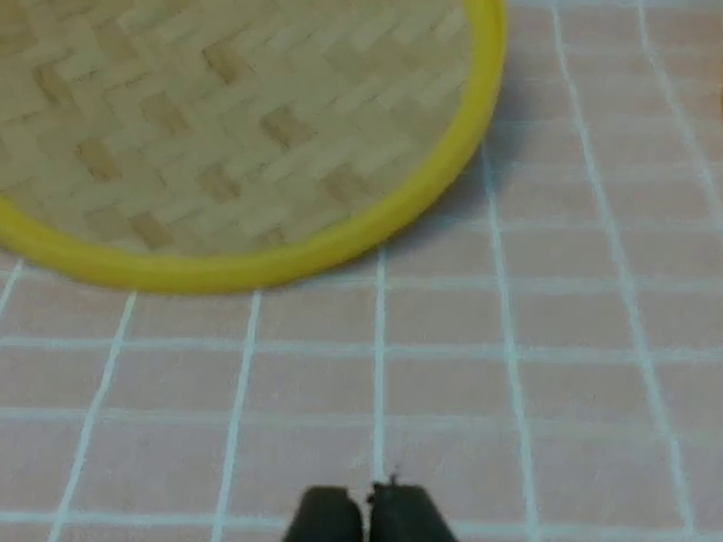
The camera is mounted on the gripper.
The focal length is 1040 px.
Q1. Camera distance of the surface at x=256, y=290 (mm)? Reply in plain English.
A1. The surface at x=256, y=290 sits about 404 mm away.

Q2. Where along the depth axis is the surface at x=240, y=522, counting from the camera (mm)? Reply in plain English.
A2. The depth is 314 mm.

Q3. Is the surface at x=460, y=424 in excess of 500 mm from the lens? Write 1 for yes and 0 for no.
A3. 0

